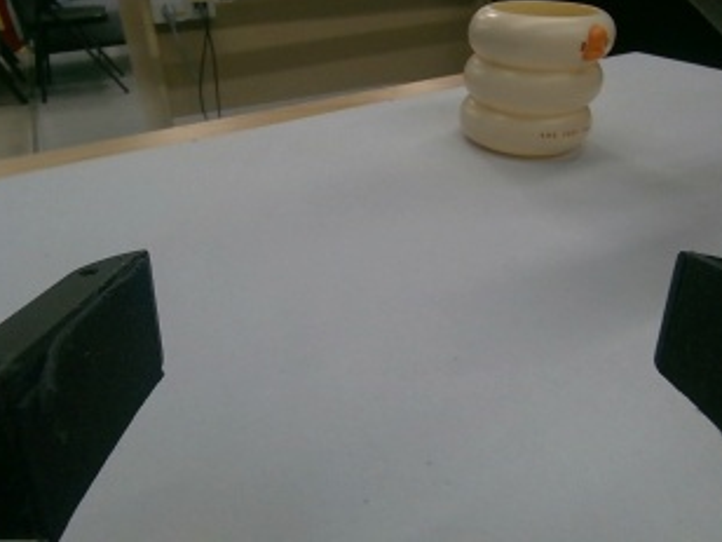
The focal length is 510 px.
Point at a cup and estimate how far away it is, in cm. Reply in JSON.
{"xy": [542, 41], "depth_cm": 34.0}
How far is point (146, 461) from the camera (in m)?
0.178
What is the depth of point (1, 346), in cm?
6.1
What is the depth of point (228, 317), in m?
0.242
